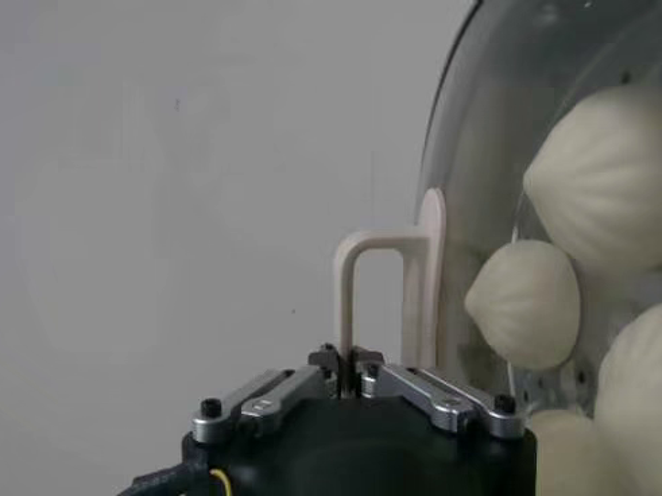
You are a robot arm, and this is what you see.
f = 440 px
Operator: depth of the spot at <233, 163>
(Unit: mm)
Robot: 483 mm
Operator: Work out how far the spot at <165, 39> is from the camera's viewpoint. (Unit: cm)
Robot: 46.8 cm
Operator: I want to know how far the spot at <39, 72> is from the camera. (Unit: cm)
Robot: 46.4 cm
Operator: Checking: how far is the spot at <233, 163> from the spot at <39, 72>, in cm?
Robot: 22.8 cm
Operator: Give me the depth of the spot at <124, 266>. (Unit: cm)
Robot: 48.6 cm
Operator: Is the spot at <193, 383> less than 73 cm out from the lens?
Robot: Yes
